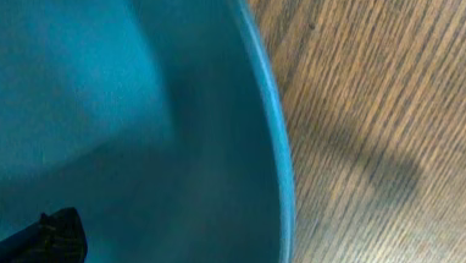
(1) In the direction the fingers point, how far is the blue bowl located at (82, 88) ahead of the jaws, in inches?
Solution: About 1.2 in.
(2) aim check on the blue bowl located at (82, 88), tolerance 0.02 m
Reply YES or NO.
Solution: NO.
